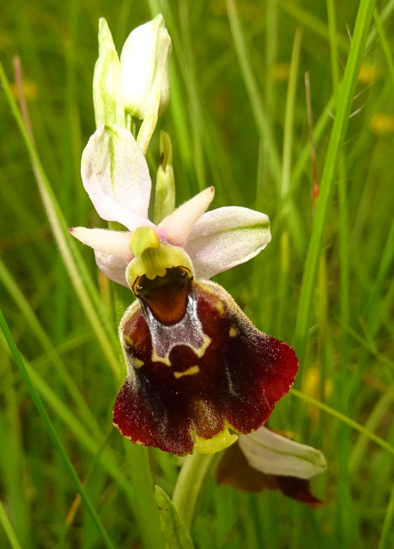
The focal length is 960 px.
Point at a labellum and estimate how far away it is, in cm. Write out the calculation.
Position in the image: (195, 366)
Edges: (144, 274), (234, 440)
Apparent size = sqrt((234 - 144)^2 + (440 - 274)^2) = 189 px
Physical size ≈ 1.7 cm
Distance from the camera = focal length * physical size / apparent size = 960 * 1.7 / 189 = 8.6 cm
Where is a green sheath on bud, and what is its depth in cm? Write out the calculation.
Position in the image: (107, 80)
Edges: (103, 17), (109, 123)
Apparent size = sqrt((109 - 103)^2 + (123 - 17)^2) = 106 px
Physical size ≈ 1.0 cm
Distance from the camera = focal length * physical size / apparent size = 960 * 1.0 / 106 = 9.1 cm
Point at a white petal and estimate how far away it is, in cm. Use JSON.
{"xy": [116, 176], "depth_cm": 8.8}
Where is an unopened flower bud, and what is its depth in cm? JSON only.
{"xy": [146, 68], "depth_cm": 9.4}
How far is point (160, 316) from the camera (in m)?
0.088
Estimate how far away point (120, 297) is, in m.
0.092
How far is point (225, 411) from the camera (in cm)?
8.4
